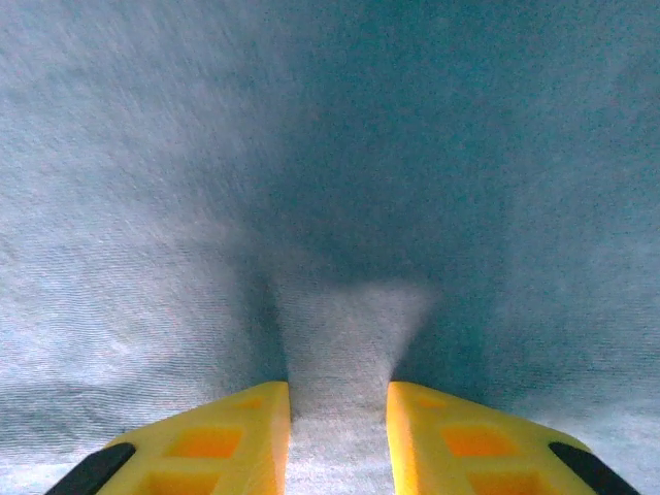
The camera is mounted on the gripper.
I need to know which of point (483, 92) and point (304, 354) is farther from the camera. point (304, 354)
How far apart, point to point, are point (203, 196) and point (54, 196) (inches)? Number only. 1.2
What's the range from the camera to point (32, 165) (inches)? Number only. 2.9
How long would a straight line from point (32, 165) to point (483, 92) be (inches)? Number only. 3.2
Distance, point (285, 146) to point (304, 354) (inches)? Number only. 1.9
